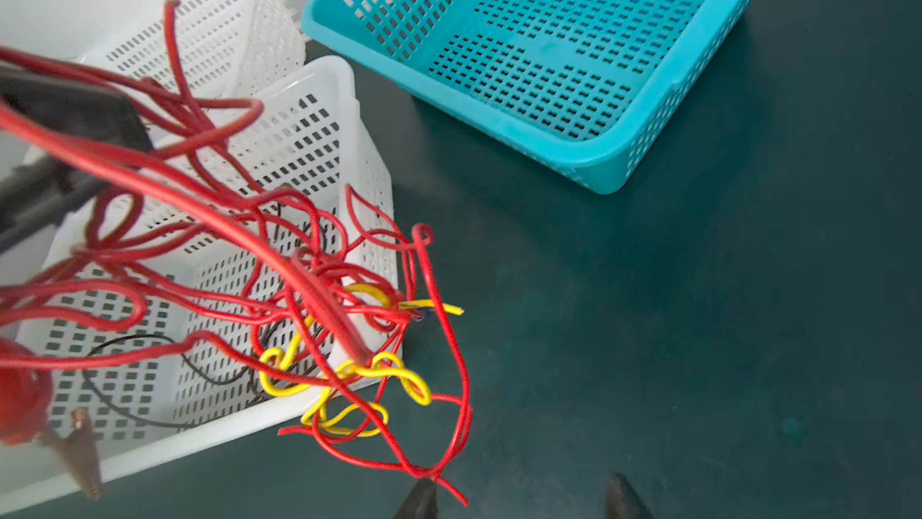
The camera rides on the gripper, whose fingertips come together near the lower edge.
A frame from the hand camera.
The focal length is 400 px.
- Distance between end-effector fingertips and the blue basket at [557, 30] (cm)?
- approx. 40.7 centimetres
